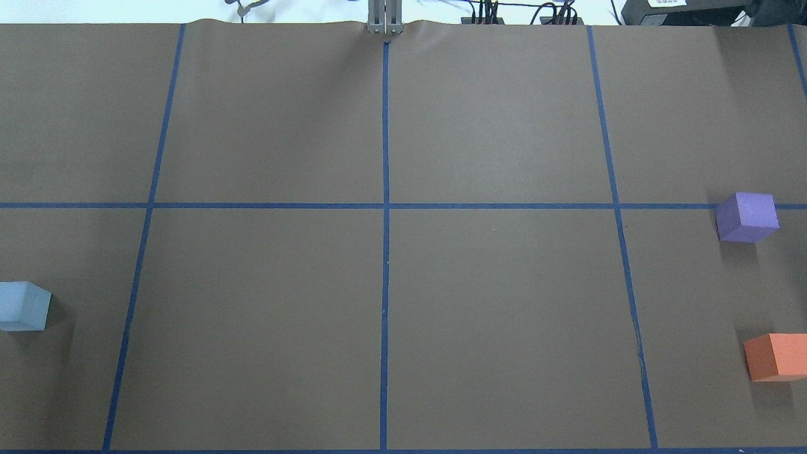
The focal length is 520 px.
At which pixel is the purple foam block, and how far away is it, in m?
(740, 218), 0.839 m
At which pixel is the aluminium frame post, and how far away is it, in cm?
(384, 17), 98.6 cm
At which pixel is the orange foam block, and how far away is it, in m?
(769, 357), 0.764 m
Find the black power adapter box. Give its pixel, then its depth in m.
(636, 13), 1.141 m
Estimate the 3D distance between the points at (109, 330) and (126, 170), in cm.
29.1
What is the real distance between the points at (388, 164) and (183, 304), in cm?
41.7
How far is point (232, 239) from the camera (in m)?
0.879
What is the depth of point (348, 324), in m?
0.826
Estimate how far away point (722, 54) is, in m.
1.027
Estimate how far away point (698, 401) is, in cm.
79.1
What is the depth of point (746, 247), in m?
0.878
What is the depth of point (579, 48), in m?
1.028
